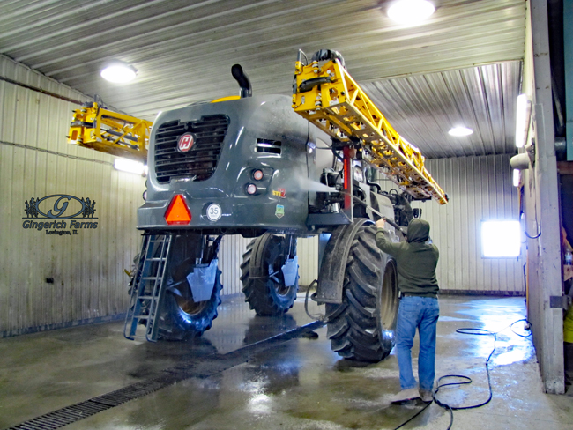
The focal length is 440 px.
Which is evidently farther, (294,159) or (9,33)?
(9,33)

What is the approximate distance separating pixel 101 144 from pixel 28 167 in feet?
4.81

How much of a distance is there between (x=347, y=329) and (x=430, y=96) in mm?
5908

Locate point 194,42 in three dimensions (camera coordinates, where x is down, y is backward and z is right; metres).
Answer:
(-2.75, -7.04, -1.47)

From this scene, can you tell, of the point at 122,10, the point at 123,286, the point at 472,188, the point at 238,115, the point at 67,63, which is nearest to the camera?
the point at 238,115

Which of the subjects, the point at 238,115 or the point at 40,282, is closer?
the point at 238,115

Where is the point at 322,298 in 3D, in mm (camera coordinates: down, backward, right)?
(959, -5090, 411)

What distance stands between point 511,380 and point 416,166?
4113 mm

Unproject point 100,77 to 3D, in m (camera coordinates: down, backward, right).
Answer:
(-2.56, -8.21, -3.46)

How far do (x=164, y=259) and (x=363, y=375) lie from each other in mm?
2989

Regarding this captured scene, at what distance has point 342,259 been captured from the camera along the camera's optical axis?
523cm

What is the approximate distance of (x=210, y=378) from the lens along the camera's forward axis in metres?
4.91

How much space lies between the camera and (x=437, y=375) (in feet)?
16.3

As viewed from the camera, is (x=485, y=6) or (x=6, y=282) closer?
(x=485, y=6)

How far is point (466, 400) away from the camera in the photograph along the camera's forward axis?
415 centimetres

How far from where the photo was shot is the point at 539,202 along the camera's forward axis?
14.8 ft

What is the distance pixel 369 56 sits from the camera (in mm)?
7469

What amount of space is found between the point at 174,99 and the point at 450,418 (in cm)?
812

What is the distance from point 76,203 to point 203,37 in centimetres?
401

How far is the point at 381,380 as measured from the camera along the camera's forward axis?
4.77 metres

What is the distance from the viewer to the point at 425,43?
23.0 ft

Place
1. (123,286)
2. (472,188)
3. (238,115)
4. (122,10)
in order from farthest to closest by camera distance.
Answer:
(472,188) → (123,286) → (122,10) → (238,115)

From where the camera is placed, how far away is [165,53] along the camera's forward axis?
7.37m
